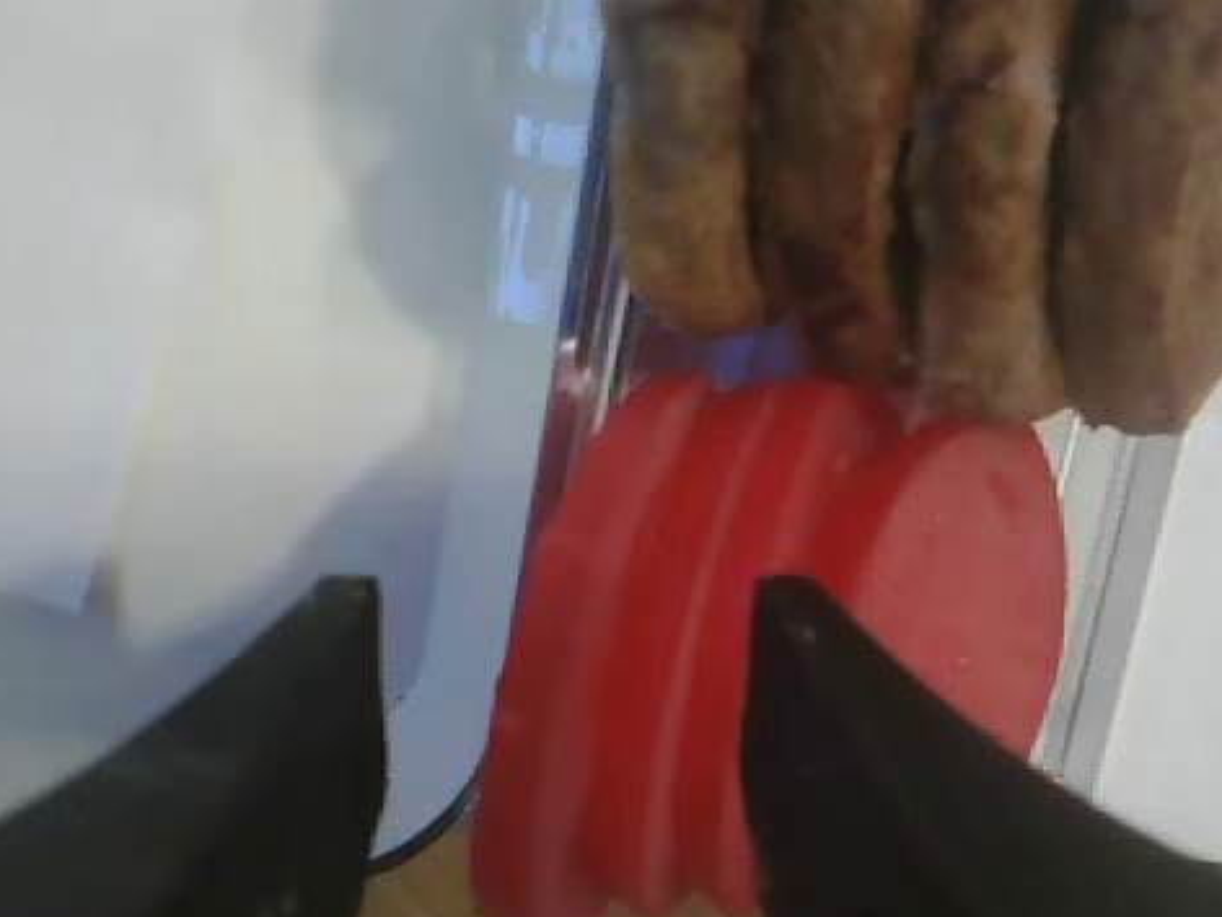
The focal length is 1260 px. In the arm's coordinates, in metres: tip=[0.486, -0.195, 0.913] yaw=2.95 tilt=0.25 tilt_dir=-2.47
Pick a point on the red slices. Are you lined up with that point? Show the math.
Red slices: at (708, 542)
Spot straight below the gripper: (542, 607)
Error right in the picture ≈ 0.023 m
Error up in the picture ≈ 0.002 m
Picture right, in the arm's axes = (cos(yaw), sin(yaw)) = (cos(2.95), sin(2.95)) = (-0.982, 0.190)
Picture up, in the arm's axes = (-sin(yaw), cos(yaw)) = (-0.190, -0.982)
Move = error right × picture right + error up × picture up = 0.023 × (-0.982, 0.190) + 0.002 × (-0.190, -0.982) = (-0.023, 0.002) m
Goal = tip + move = (0.486, -0.195) + (-0.023, 0.002) = (0.463, -0.193) m
Distance to move = √((-0.023)² + 0.002²) = 0.023 m
Lined up (within 0.02 m)? 0.023 ≥ 0.02, so no
